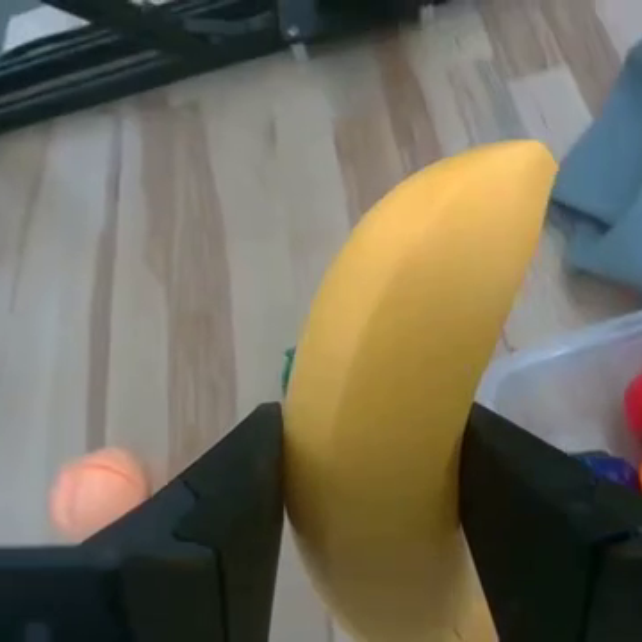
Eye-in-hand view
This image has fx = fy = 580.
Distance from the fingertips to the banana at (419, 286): 3 centimeters.
